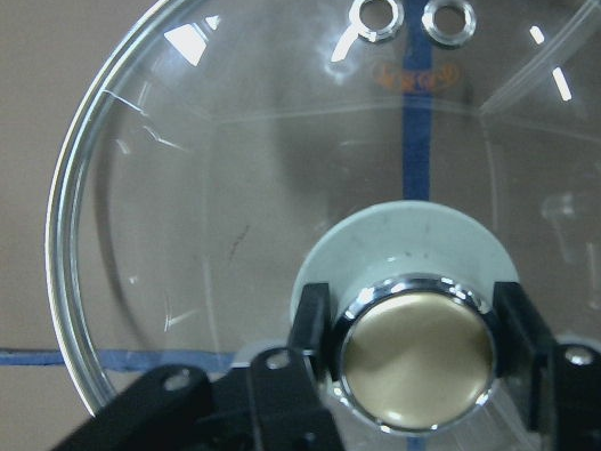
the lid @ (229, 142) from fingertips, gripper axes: Left by 65 millimetres, then up by 46 millimetres, then forward by 44 millimetres
